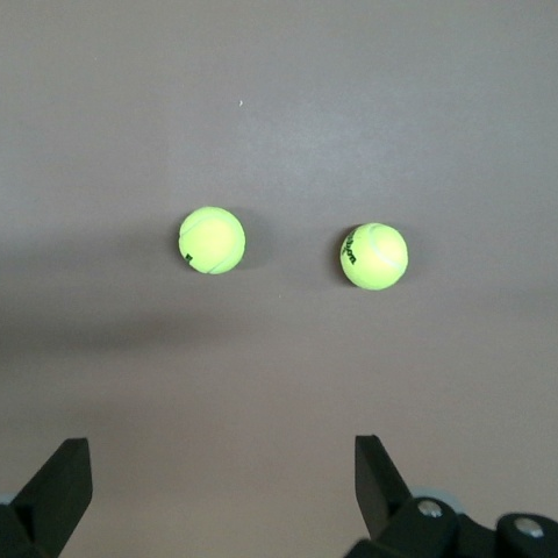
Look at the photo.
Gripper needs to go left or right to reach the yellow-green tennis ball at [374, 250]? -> right
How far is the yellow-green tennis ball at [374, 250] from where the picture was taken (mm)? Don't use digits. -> four hundred thirty-six millimetres
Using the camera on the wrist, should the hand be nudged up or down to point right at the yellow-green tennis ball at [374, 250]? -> up
